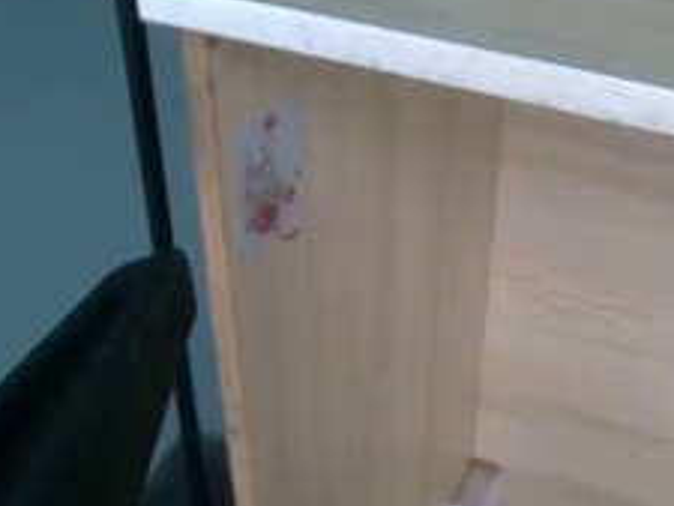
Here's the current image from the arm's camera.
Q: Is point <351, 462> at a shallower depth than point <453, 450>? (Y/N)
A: Y.
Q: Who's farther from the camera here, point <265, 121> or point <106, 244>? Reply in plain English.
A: Point <106, 244> is farther.
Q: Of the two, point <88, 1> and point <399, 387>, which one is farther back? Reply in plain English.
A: Point <88, 1>.
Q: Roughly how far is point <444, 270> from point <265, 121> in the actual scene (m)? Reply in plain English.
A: Somewhere around 0.353 metres.
